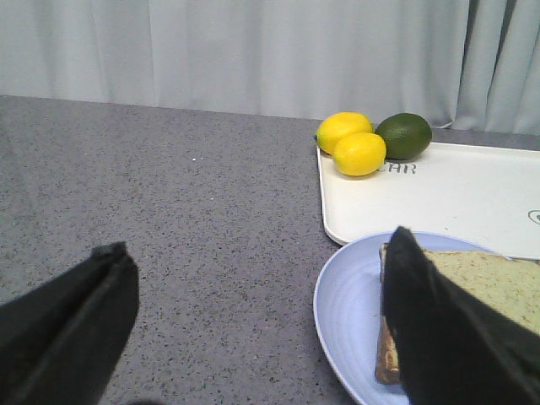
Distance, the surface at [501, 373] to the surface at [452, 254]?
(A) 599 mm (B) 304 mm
B
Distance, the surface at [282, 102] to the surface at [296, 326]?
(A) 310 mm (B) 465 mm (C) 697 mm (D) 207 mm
B
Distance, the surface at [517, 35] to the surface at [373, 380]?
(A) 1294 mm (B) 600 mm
B
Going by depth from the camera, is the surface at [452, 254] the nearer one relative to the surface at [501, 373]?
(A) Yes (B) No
B
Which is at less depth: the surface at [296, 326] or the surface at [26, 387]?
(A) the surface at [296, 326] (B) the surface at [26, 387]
B
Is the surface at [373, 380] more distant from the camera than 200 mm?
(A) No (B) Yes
B
